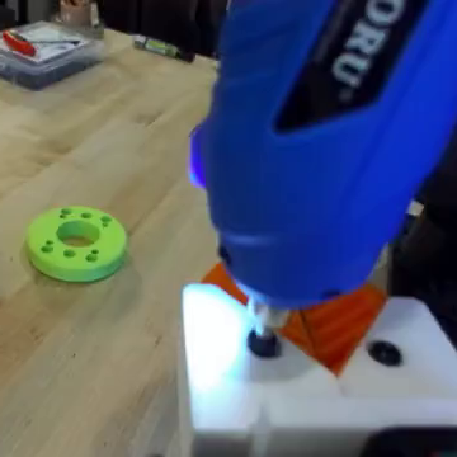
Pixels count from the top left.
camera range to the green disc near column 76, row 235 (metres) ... 0.432
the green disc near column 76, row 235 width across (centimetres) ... 8.5
